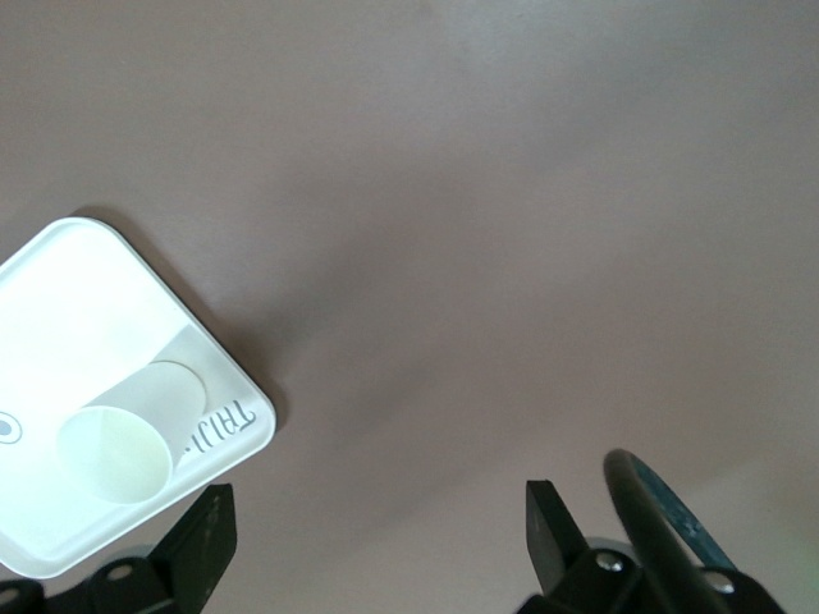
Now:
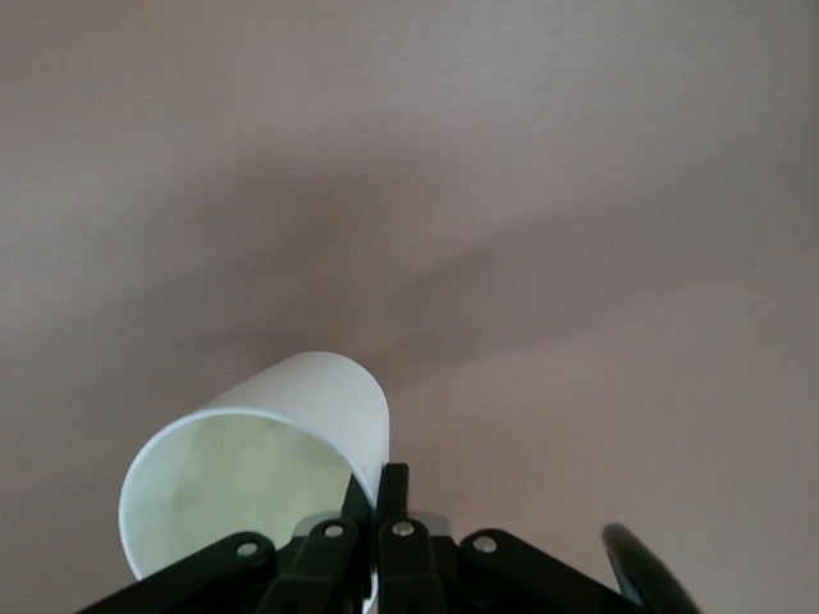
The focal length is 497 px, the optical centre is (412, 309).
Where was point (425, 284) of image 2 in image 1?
[618, 92]
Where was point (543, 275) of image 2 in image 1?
[722, 46]
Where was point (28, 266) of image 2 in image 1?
[300, 188]
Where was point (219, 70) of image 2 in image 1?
out of view
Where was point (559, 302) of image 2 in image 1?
[743, 66]
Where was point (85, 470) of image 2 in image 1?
[371, 354]
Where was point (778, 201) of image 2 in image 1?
out of view
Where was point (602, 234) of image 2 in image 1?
out of view
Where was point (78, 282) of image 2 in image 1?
[338, 188]
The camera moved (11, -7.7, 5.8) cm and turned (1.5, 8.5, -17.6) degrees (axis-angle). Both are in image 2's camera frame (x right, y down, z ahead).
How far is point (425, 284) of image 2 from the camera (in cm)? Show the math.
In image 1: (618, 92)
Lens distortion: small
With the camera's turn undone = (618, 92) rotated by (-1.5, -8.5, 17.6) degrees = (585, 175)
Shift in x = 585 - 425 = 160 px
Pixels from centre = 585 - 412 = 173 px
Depth = (focal length * move right - pixels from centre * move ahead) / shift = (497 * 11 - 173 * 5.8) / 160 = (5467 - 1003.4) / 160 = 4463.6 / 160 = 27.9 cm
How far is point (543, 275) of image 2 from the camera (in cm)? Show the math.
In image 1: (722, 46)
Lens distortion: small
With the camera's turn undone = (722, 46) rotated by (-1.5, -8.5, 17.6) degrees = (681, 168)
Shift in x = 681 - 543 = 138 px
Pixels from centre = 681 - 412 = 269 px
Depth = (focal length * move right - pixels from centre * move ahead) / shift = (497 * 11 - 269 * 5.8) / 138 = (5467 - 1560.2) / 138 = 3906.8 / 138 = 28.3 cm
